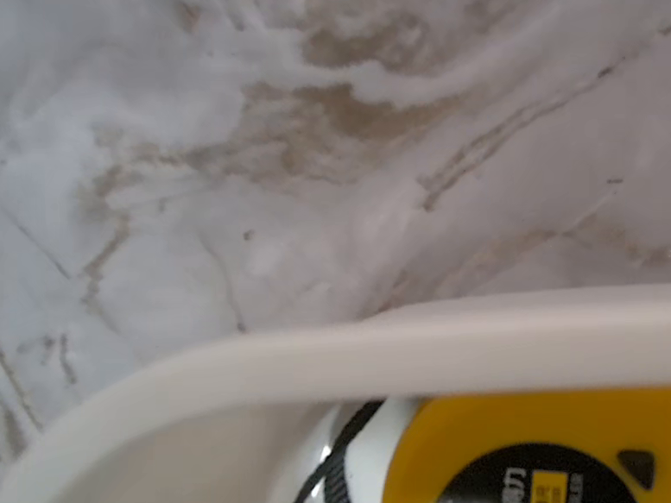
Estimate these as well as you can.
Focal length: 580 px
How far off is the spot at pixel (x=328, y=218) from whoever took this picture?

12.0 centimetres

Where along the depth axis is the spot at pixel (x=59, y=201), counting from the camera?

14.3 centimetres

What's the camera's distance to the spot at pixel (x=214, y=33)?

12.3 centimetres

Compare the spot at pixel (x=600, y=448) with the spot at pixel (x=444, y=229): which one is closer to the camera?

the spot at pixel (x=600, y=448)

